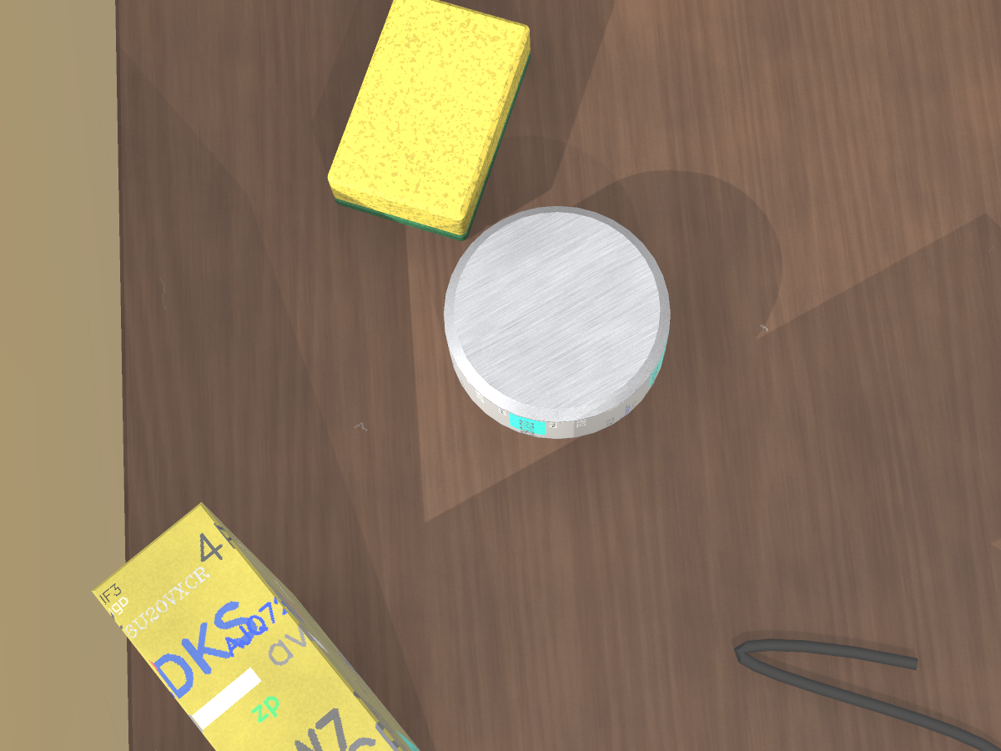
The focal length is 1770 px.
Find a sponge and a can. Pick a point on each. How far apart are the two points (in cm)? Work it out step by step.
Sponge: pixel (430, 116), depth ≈ 69.3 cm
Can: pixel (556, 321), depth ≈ 66.0 cm
Gap in the image plane ≈ 9.4 cm
Depth gap = 69.3 − 66.0 = 3.3 cm
Total distance = √(gap in the image plane² + depth gap²) = √(9.4² + 3.3²) = 10.0 cm
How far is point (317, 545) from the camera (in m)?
0.676
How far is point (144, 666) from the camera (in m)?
0.666
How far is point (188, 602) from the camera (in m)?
0.491
